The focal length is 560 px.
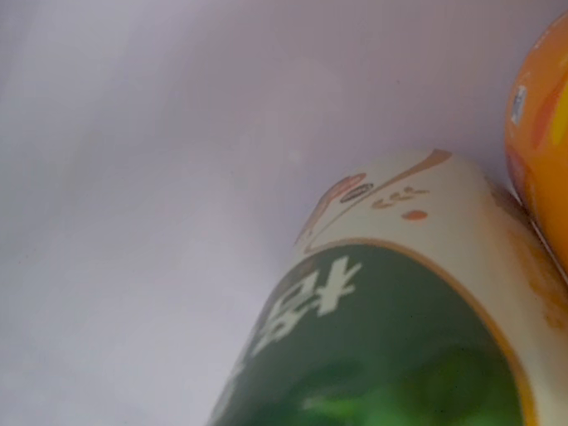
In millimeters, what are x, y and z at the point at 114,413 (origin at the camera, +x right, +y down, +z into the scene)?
(-47, 53, 184)

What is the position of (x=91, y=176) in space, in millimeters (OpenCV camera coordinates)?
(-49, -10, 159)

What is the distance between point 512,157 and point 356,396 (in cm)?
7.4

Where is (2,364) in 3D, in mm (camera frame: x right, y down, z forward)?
(-77, 38, 184)

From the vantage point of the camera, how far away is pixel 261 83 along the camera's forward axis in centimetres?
14.2

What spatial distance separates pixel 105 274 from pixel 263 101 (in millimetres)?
65

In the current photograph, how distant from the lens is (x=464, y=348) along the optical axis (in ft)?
0.210

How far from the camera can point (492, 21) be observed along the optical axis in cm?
12.6

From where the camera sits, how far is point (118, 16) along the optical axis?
0.142m

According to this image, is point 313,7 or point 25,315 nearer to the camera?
point 313,7

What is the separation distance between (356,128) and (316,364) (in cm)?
8.4

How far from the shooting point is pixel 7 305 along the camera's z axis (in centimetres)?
17.7

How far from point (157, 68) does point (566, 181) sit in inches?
4.06

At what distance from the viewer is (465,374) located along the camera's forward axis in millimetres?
61

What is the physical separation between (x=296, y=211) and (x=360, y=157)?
22mm

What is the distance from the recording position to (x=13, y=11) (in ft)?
0.481

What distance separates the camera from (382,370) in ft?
0.208

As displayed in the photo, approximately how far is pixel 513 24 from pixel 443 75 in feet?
0.069

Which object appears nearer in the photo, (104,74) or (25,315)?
(104,74)

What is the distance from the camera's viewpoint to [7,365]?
18.4cm
